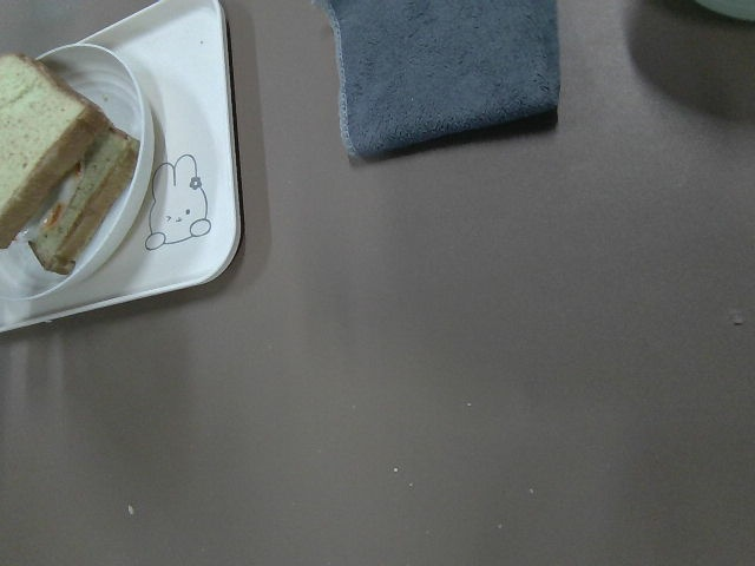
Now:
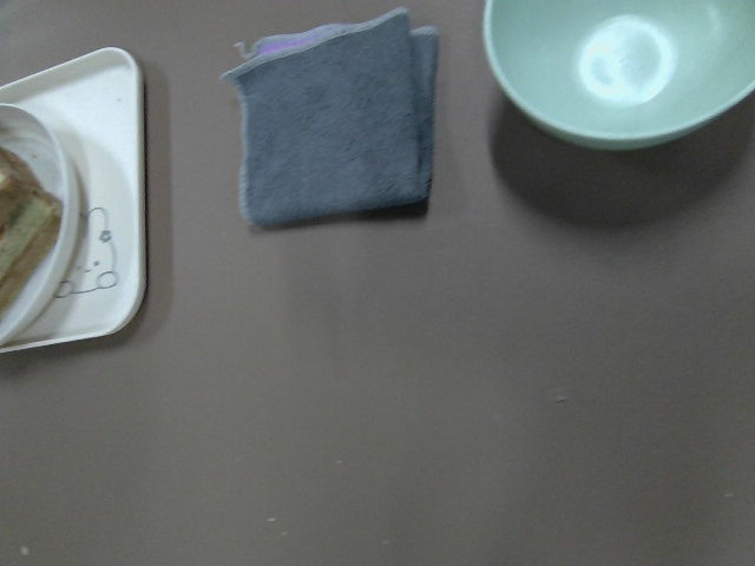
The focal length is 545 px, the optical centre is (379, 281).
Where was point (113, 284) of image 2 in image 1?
[207, 232]
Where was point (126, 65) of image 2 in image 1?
[209, 5]
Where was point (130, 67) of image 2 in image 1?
[213, 7]
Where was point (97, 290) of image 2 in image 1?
[190, 239]
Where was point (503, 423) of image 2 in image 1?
[662, 352]
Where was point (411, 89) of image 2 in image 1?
out of view
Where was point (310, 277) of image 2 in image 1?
[422, 207]
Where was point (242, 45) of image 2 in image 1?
out of view
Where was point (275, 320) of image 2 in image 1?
[385, 256]
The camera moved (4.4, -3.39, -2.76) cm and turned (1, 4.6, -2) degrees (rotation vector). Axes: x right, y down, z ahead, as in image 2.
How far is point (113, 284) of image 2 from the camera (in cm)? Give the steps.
Same point in image 1: (207, 232)
Lens distortion: small
With the camera's turn undone = (207, 232) rotated by (-1, -4.6, 2) degrees = (160, 233)
Parallax in y = 233 - 284 = -51 px
Pixels from centre = 233 - 281 = -48 px
Depth = (focal length * move down - pixels from centre * move ahead) / parallax = (545 * (-3.39) - (-48) * (-2.76)) / (-51) = (-1847.55 - 132.48) / (-51) = -1980.03 / (-51) = 38.8 cm
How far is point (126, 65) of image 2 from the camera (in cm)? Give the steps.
Same point in image 1: (209, 5)
Lens distortion: small
With the camera's turn undone = (209, 5) rotated by (-1, -4.6, 2) degrees = (171, 3)
Parallax in y = 3 - 65 = -62 px
Pixels from centre = 3 - 281 = -278 px
Depth = (focal length * move down - pixels from centre * move ahead) / parallax = (545 * (-3.39) - (-278) * (-2.76)) / (-62) = (-1847.55 - 767.28) / (-62) = -2614.83 / (-62) = 42.2 cm
